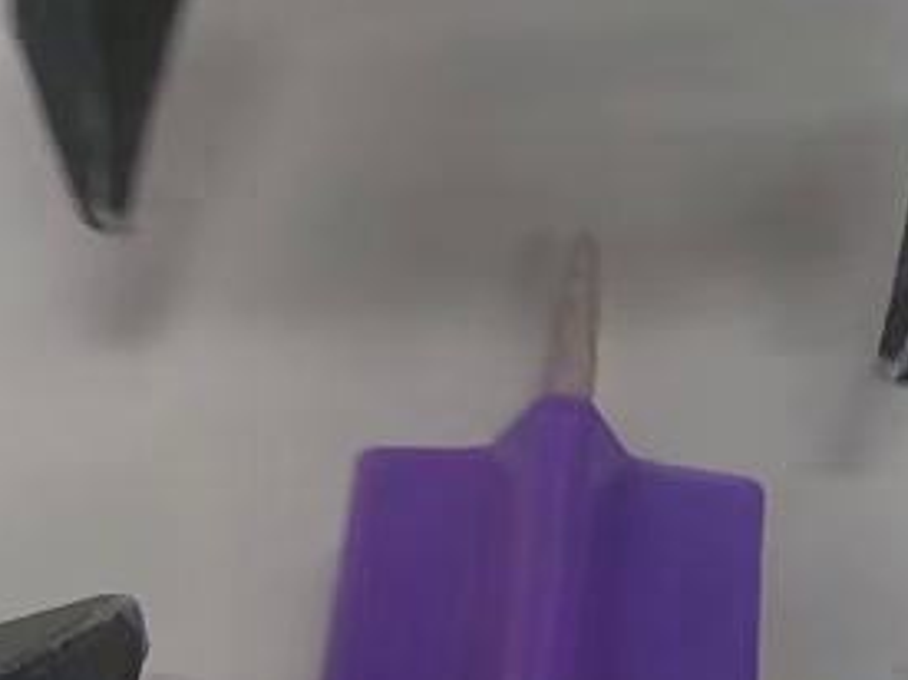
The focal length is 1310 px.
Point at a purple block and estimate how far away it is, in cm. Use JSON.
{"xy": [546, 632], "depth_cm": 9.0}
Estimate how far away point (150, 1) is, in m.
0.111
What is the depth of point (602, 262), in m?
0.133
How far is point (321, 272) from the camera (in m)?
0.133
